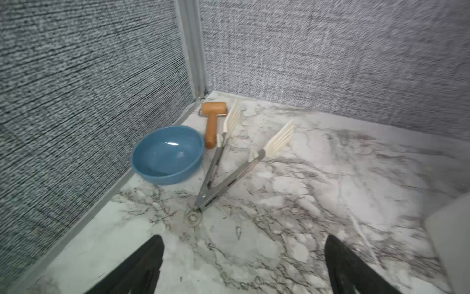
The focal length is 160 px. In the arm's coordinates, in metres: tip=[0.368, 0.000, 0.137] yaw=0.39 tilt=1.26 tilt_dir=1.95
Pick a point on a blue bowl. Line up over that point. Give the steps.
Blue bowl: at (167, 154)
Spot straight below the gripper: (237, 282)
Offset right in the picture ≈ -0.132 m
Offset up in the picture ≈ 0.176 m
Picture right, in the arm's axes = (cos(yaw), sin(yaw)) = (cos(0.39), sin(0.39)) = (0.925, 0.380)
Picture up, in the arm's axes = (-sin(yaw), cos(yaw)) = (-0.380, 0.925)
Move = offset right × picture right + offset up × picture up = -0.132 × (0.925, 0.380) + 0.176 × (-0.380, 0.925) = (-0.189, 0.113) m
New position = tip + move = (0.368, 0.000) + (-0.189, 0.113) = (0.179, 0.113) m
Length of the move = √((-0.189)² + 0.113²) = 0.220 m
Lined up to begin with (within 0.02 m)? 0.220 ≥ 0.02, so no
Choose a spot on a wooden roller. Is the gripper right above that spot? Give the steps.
Wooden roller: at (213, 109)
Spot straight below the gripper: (237, 282)
Offset right in the picture ≈ -0.062 m
Offset up in the picture ≈ 0.305 m
Picture right, in the arm's axes = (cos(yaw), sin(yaw)) = (cos(0.39), sin(0.39)) = (0.925, 0.380)
Picture up, in the arm's axes = (-sin(yaw), cos(yaw)) = (-0.380, 0.925)
Move = offset right × picture right + offset up × picture up = -0.062 × (0.925, 0.380) + 0.305 × (-0.380, 0.925) = (-0.173, 0.259) m
New position = tip + move = (0.368, 0.000) + (-0.173, 0.259) = (0.195, 0.259) m
Length of the move = √((-0.173)² + 0.259²) = 0.311 m
Lined up (within 0.02 m)? 0.311 ≥ 0.02, so no
